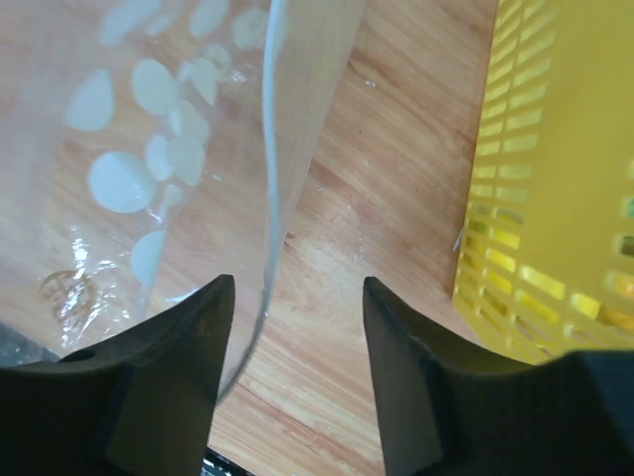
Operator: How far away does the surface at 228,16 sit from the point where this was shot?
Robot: 31.1 cm
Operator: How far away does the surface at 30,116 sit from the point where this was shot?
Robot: 31.2 cm
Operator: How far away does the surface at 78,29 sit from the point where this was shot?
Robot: 30.6 cm
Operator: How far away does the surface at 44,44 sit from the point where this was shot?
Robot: 30.6 cm
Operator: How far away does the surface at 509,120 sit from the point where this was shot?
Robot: 26.7 cm
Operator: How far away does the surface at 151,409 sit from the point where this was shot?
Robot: 7.4 cm
